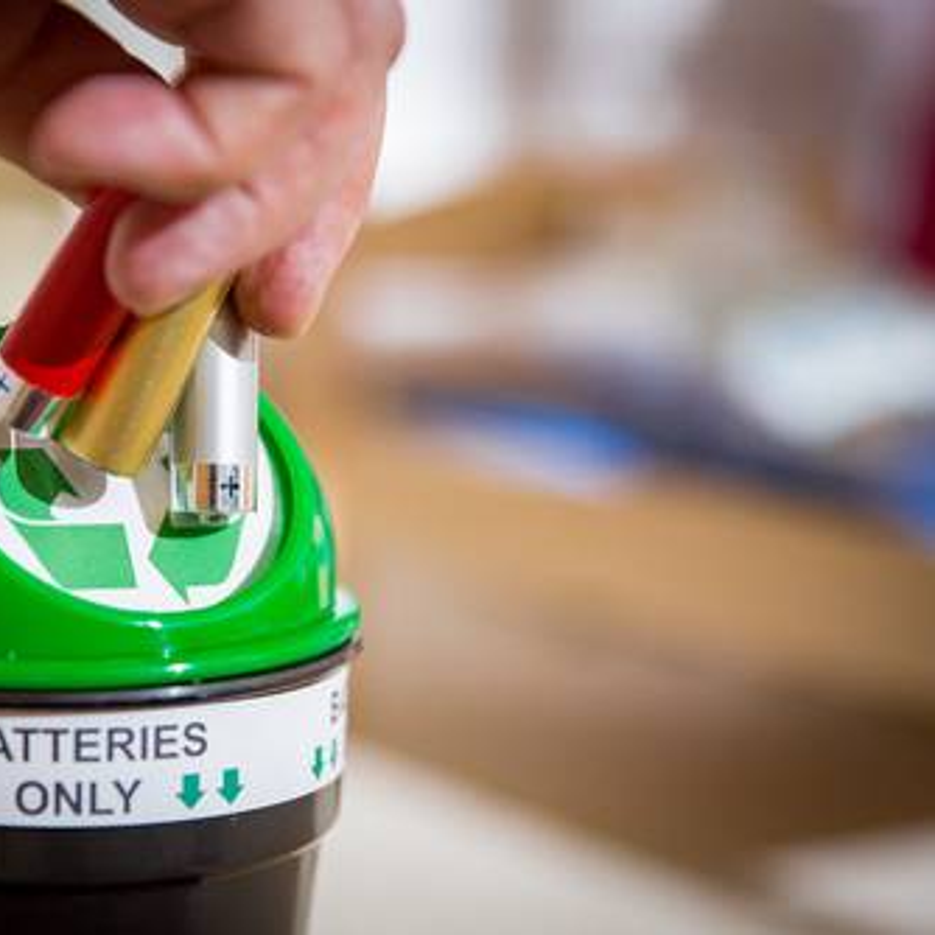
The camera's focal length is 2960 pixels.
**Question:** Does the gold battery seen at (141,384) measure less than 1 inch from side to side? True or false?
**Answer:** True

**Question:** Would the red battery seen at (57,328) go between two walls 1 inch apart? True or false?
**Answer:** True

**Question:** What's the distance to the white sticker band seen at (71,757) from the camera position? Write numbers in words.
**Answer:** Nineteen inches

**Question:** Please report the distance between the lens and the red battery seen at (57,328). Write numbers in words.
**Answer:** Nineteen inches

